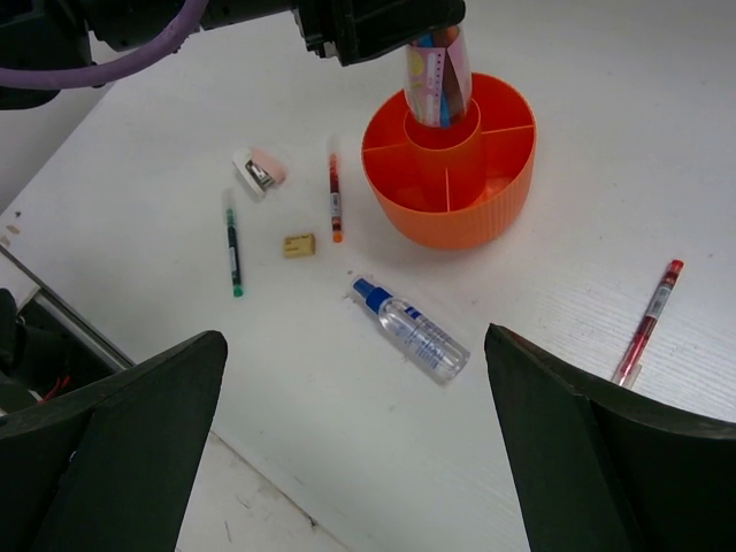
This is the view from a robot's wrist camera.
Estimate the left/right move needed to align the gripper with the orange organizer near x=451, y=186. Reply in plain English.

Looks like 0.076m to the right.

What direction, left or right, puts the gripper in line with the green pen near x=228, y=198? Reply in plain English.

That's left.

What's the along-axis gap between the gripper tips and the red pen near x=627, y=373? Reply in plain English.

0.093m ahead.

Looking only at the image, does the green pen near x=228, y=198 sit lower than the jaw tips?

No.

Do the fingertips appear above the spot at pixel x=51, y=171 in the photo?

No.

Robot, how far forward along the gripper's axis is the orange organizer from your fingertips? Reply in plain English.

I'd say 0.229m.

